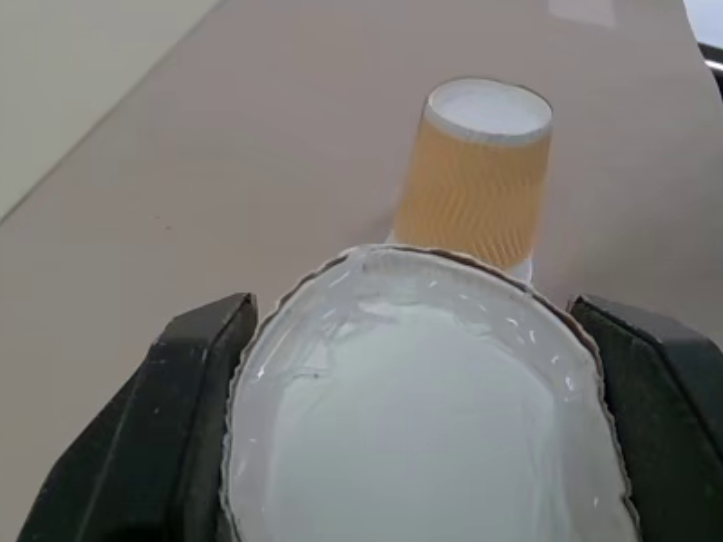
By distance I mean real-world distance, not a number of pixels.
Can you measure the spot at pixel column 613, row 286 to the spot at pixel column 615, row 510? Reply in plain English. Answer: 27.2 cm or so.
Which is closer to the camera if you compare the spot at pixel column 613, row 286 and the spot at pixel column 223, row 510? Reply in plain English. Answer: That's the spot at pixel column 223, row 510.
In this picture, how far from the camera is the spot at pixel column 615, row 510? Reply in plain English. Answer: Estimated at 7.4 cm.
